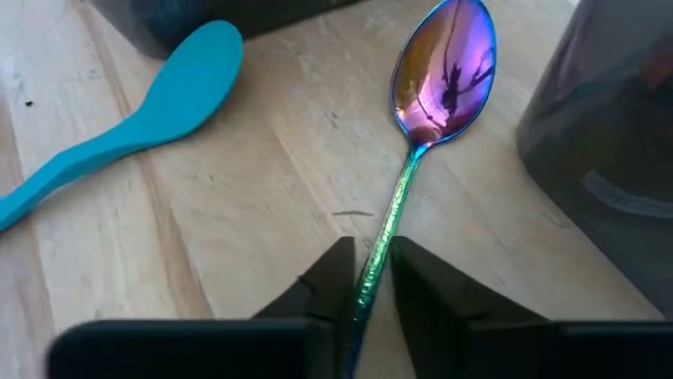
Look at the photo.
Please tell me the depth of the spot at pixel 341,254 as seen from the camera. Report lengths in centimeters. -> Around 8.8 centimeters.
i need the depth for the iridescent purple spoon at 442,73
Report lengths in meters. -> Around 0.116 meters.
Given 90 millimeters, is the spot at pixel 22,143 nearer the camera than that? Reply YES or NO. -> NO.
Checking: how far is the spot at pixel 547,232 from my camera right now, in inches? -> Around 3.9 inches.
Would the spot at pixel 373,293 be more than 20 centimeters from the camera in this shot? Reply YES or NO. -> NO.
